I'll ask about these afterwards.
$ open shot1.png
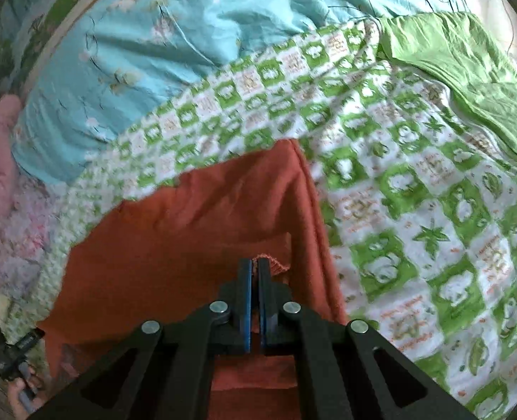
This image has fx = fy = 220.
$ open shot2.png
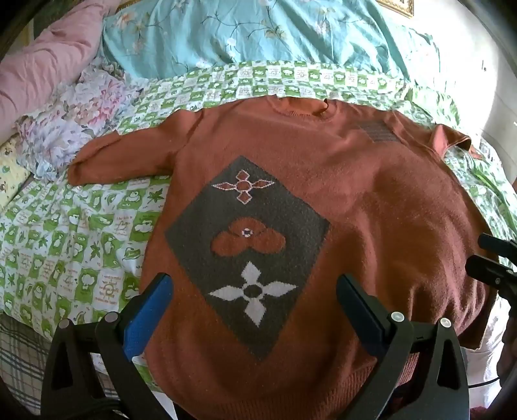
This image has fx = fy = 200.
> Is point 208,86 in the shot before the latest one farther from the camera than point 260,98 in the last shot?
no
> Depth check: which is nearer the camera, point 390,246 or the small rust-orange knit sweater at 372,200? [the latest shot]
point 390,246
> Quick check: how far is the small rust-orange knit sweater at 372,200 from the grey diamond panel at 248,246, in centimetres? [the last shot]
17.4 cm
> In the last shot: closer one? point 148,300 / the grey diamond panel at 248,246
point 148,300
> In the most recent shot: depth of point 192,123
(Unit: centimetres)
35.8 cm
